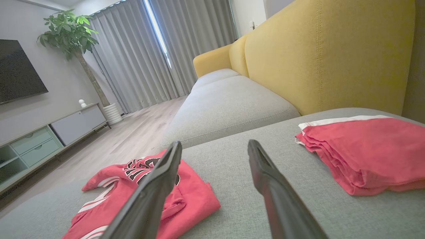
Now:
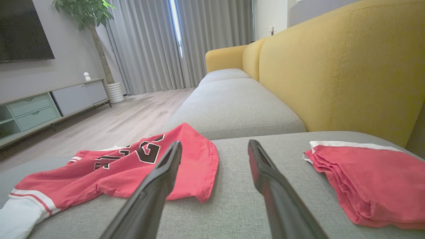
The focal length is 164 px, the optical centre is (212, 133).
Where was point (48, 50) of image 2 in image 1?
[41, 84]
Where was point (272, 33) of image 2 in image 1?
[253, 28]
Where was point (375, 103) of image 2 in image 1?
[361, 76]
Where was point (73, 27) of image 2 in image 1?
[61, 58]
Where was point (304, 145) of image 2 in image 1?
[296, 130]
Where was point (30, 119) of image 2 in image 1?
[34, 154]
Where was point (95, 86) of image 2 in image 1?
[92, 111]
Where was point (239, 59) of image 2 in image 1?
[226, 59]
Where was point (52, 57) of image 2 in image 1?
[46, 90]
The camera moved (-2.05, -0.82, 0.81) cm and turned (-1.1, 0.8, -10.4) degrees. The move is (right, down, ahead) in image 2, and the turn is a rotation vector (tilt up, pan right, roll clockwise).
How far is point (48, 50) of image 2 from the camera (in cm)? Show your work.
Same point in image 1: (41, 84)
Lens distortion: too large to triangulate
Depth ≈ 206.8 cm
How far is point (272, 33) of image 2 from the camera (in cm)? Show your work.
Same point in image 1: (253, 28)
Lens distortion: small
Without the rotation = (253, 28) rotated by (1.1, -0.8, 10.4) degrees = (270, 33)
Parallax in x = 270 − 272 = -2 px, too small to triangulate
Depth ≈ 196.3 cm
